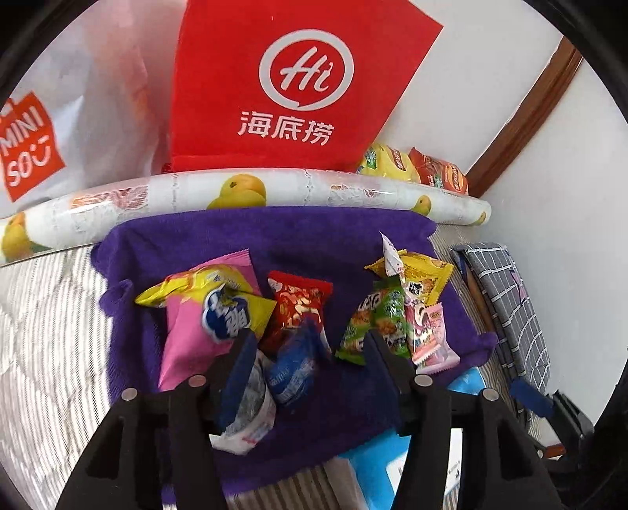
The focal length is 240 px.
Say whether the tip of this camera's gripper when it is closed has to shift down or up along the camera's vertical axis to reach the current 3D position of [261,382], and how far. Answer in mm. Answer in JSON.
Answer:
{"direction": "down", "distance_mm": 29}

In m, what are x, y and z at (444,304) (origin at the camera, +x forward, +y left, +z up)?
(0.245, -0.154, -0.037)

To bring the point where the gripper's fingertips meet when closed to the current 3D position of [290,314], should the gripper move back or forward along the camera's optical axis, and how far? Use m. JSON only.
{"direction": "forward", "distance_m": 0.046}

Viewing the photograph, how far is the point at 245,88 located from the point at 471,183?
64.2 centimetres

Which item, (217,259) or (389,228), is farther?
(389,228)

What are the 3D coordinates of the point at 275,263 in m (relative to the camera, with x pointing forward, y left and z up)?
(0.220, 0.031, 0.008)

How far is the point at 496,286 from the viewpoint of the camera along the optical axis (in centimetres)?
29.9

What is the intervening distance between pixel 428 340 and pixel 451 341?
0.194 ft

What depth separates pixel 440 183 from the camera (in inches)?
16.33

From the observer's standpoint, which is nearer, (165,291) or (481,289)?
(165,291)

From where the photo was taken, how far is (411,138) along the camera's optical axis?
15.61 inches

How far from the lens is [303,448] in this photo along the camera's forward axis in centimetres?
12.7

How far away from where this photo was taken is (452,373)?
186 millimetres

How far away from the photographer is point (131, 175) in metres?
0.176

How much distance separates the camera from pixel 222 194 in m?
0.185

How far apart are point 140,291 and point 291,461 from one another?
15.5 cm

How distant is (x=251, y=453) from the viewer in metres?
0.125

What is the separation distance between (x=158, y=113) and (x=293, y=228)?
7.59 inches

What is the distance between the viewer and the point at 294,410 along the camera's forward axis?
15.7 cm

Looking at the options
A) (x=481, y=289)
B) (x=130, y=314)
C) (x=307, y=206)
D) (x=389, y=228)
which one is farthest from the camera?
(x=481, y=289)

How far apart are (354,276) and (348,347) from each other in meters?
0.082

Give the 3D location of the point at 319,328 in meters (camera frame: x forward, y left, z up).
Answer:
(0.177, -0.008, -0.043)

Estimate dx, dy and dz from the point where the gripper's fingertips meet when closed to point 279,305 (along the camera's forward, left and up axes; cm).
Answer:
(4.9, 2.2, 1.0)

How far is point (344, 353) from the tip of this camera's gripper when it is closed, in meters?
0.075

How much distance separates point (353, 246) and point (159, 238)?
195 millimetres

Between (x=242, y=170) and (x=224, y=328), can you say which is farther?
(x=242, y=170)

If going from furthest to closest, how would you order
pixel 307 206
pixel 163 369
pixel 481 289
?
pixel 481 289
pixel 307 206
pixel 163 369
